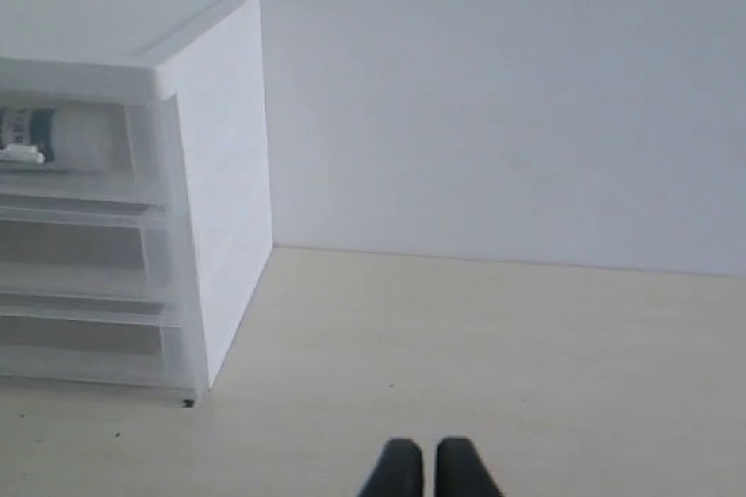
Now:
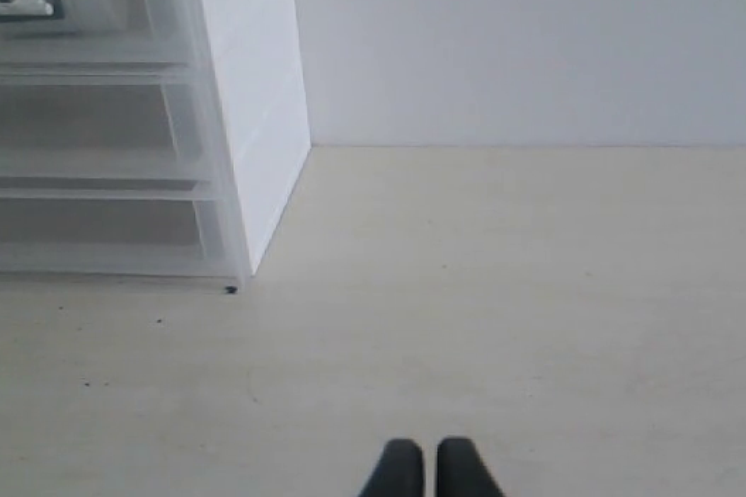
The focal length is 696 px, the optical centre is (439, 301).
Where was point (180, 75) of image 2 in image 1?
[158, 220]
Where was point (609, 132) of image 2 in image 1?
[550, 250]
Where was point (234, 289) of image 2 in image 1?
[191, 402]
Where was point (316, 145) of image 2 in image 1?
[277, 245]
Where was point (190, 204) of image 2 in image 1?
[156, 329]
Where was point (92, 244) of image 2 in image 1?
[56, 354]
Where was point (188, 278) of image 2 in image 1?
[147, 388]
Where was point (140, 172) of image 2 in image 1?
[110, 294]
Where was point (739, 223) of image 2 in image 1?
[661, 350]
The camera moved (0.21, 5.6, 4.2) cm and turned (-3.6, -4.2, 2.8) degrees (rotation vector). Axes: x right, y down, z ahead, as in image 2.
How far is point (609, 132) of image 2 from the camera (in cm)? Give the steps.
In image 1: (550, 250)
Lens distortion: small
Corrected for the turn = (550, 250) rotated by (3.6, 4.2, -2.8) degrees = (600, 198)
Shift in y = 198 - 132 = 66 px
Pixels from centre = 198 - 301 = -103 px
Depth = (focal length × move down - pixels from centre × move ahead) / shift = (696 × 5.6 - (-103) × 4.2) / 66 = (3897.6 - (-432.6)) / 66 = 4330.2 / 66 = 65.6 cm
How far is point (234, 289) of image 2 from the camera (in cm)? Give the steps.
In image 1: (191, 402)
Lens distortion: small
Corrected for the turn = (191, 402) rotated by (3.6, 4.2, -2.8) degrees = (253, 366)
Shift in y = 366 - 289 = 77 px
Pixels from centre = 366 - 301 = 65 px
Depth = (focal length × move down - pixels from centre × move ahead) / shift = (696 × 5.6 - 65 × 4.2) / 77 = (3897.6 - 273) / 77 = 3624.6 / 77 = 47.1 cm
